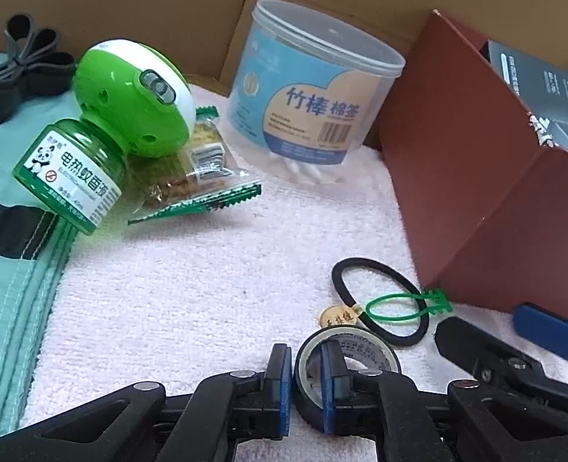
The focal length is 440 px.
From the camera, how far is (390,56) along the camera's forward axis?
0.24m

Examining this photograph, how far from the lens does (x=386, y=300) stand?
213 mm

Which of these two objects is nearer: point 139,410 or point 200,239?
point 139,410

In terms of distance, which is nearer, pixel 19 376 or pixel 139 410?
pixel 139 410

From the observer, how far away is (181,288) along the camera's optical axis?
0.18 metres

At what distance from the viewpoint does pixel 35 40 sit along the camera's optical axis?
9.34 inches

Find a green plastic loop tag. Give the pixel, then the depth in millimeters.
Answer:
[403, 308], 213 millimeters

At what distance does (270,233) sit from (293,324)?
5.4cm

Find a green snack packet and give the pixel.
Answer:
(196, 181)

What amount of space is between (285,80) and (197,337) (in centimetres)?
13.4

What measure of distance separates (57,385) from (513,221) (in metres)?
0.20

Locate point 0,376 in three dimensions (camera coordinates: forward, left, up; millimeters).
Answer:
(124, 99, -49)

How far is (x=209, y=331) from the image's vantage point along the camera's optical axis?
168 mm

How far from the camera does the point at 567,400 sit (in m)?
0.11

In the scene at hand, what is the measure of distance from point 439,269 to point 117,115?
16.8cm

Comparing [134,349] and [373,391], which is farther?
[134,349]

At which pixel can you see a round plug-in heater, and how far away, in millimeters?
(102, 145), 165 millimeters

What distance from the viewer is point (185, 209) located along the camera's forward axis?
19.6 cm

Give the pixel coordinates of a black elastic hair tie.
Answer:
[344, 290]

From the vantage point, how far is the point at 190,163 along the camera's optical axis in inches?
7.94

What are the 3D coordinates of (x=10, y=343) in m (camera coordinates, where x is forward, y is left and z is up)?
(0.135, 0.100, -0.040)
